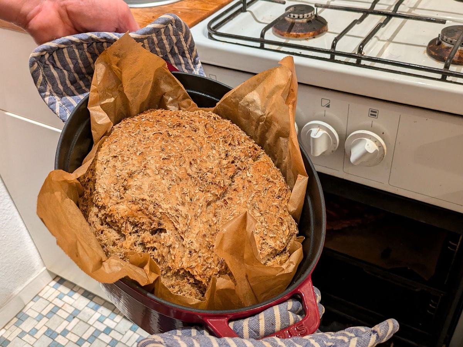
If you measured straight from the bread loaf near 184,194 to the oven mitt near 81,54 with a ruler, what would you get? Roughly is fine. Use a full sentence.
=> Going straight from the bread loaf near 184,194 to the oven mitt near 81,54 covers 207 millimetres.
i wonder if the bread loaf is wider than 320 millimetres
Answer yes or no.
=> no
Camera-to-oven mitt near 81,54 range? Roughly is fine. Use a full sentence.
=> Along the camera's viewing axis, the oven mitt near 81,54 is 646 millimetres out.
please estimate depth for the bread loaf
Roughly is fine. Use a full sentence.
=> Looking through the camera, the bread loaf is about 577 millimetres away.
